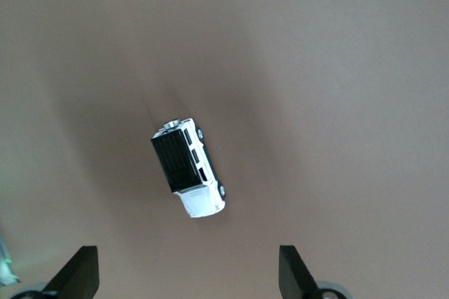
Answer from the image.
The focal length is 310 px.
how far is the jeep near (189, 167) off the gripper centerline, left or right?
Roughly 1.3 centimeters to the left for the jeep near (189, 167).
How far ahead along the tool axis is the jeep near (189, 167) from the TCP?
19.7 centimeters forward.
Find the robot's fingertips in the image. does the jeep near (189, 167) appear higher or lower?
The jeep near (189, 167) is higher in the image.
